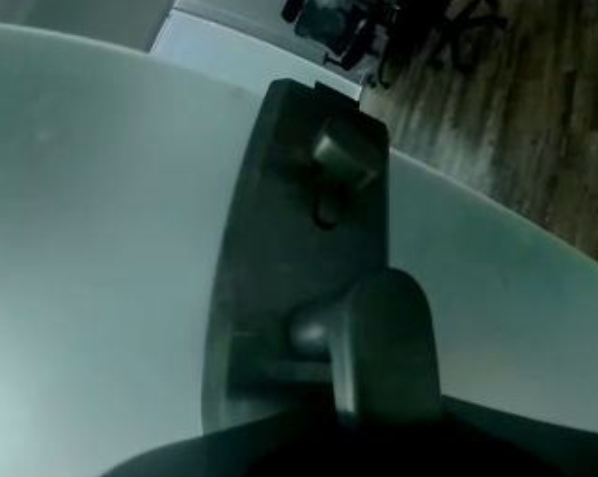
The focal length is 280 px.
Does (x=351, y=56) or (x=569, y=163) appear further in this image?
(x=351, y=56)

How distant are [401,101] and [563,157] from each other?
1.670 m

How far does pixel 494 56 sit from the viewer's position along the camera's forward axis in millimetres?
1223

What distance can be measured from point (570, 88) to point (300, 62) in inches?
105.34

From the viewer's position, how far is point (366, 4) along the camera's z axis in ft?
7.176

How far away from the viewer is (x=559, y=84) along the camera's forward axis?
810 millimetres

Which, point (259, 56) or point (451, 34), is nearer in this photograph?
point (451, 34)

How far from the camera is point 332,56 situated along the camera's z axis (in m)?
2.700

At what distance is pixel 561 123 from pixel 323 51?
274.1 cm

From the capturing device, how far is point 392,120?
227.5 centimetres

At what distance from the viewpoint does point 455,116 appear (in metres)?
1.478

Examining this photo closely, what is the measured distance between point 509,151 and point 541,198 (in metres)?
0.319

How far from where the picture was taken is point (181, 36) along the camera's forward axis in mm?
2574

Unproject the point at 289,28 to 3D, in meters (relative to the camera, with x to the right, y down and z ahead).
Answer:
(-0.236, -2.261, 2.788)

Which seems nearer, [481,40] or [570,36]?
[570,36]

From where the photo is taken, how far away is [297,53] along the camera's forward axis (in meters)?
2.862

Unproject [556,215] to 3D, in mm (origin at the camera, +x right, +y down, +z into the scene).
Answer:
(960, -111, 774)
